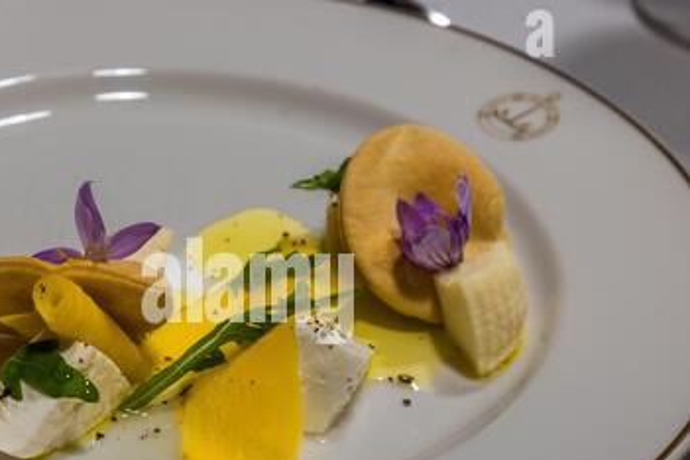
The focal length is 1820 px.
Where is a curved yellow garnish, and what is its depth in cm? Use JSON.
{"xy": [246, 421], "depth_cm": 48.1}
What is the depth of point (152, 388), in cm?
49.5
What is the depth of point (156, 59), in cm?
62.0
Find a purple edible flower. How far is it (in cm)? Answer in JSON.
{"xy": [99, 234], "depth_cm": 50.4}
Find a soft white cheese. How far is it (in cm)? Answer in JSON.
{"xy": [52, 413], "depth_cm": 47.3}
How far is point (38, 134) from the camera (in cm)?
60.1
